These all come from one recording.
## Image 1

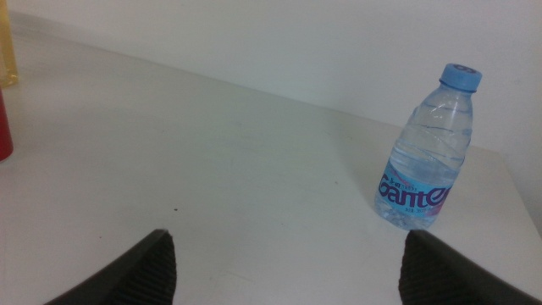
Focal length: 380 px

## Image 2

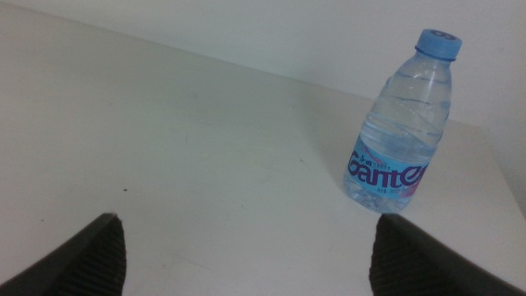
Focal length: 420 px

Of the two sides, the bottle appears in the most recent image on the right.
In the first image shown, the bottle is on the right.
